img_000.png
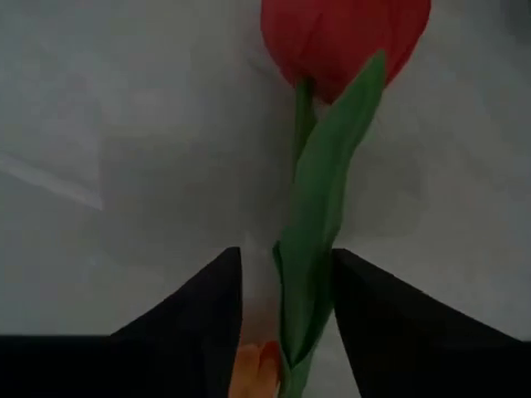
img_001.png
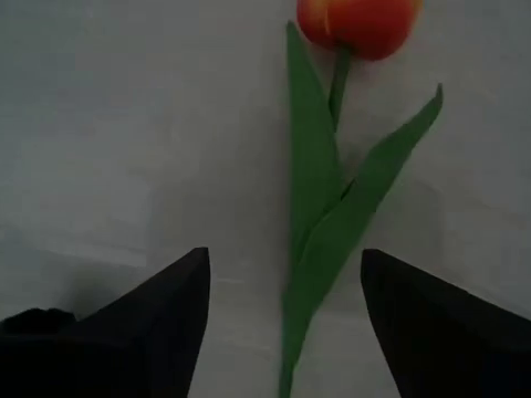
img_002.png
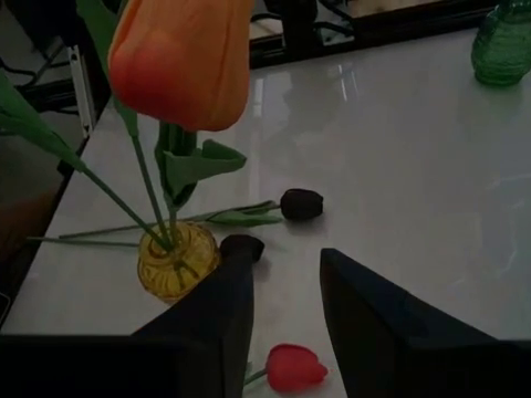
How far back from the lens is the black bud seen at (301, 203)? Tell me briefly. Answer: 37.8 centimeters.
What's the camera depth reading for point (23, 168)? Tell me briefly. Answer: Around 188.4 centimeters.
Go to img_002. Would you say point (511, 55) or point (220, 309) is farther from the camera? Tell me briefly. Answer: Probably point (511, 55).
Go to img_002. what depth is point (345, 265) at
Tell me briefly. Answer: It's 9.1 centimeters away.
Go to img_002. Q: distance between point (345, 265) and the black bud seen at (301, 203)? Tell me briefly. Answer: About 28.7 centimeters apart.
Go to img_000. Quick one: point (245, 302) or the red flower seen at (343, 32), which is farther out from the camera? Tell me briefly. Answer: It would be point (245, 302).
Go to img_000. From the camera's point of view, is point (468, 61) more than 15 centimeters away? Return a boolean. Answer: false
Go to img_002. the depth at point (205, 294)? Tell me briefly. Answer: Its depth is about 7.3 centimeters.
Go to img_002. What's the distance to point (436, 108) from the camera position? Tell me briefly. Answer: That's 46.4 centimeters.
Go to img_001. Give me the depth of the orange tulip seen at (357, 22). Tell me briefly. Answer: The camera is 10.1 centimeters from the orange tulip seen at (357, 22).
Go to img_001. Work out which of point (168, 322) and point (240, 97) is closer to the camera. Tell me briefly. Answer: I'd say point (168, 322).
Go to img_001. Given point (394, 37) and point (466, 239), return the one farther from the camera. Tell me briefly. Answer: It would be point (466, 239).
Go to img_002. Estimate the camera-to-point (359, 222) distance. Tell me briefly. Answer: 38.1 centimeters or so.
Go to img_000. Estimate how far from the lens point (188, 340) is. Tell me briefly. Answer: 5.4 centimeters from the camera.
